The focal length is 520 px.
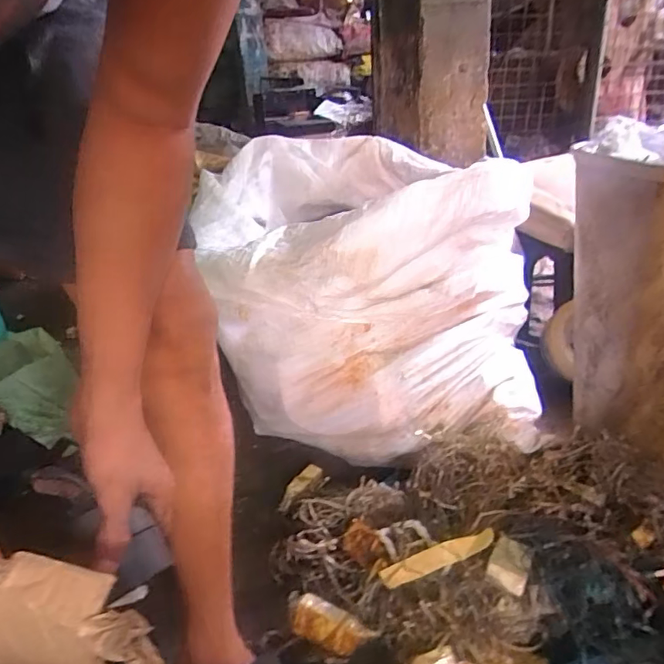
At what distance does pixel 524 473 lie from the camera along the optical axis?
0.729 meters

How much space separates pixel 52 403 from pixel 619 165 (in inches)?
41.25

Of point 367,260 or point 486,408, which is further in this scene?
point 486,408

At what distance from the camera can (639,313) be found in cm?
67.0

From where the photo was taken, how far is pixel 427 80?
1.390 meters

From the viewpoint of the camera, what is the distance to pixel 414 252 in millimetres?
720

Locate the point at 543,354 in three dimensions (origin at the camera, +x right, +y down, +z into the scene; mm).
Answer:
(445, 48, 1095)

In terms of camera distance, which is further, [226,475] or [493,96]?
[493,96]

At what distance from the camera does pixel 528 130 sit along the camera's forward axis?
1.835m

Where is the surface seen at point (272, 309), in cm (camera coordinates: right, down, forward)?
(-8.8, -3.3, 76.4)

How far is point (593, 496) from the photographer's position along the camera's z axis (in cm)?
69.0

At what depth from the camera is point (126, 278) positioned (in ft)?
1.246

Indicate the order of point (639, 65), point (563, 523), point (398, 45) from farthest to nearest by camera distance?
1. point (639, 65)
2. point (398, 45)
3. point (563, 523)

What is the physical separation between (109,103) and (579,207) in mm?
630

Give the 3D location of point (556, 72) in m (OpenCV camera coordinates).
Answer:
(0.783, -0.904, 1.822)

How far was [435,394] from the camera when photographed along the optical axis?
2.679 feet

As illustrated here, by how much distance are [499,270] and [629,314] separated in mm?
376

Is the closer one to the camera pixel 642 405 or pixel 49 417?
pixel 642 405

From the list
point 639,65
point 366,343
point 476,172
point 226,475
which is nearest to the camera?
point 226,475

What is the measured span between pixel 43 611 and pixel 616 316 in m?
0.697

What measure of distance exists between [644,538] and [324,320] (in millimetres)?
484

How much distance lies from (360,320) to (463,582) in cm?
37.2

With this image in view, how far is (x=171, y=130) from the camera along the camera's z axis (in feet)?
1.202
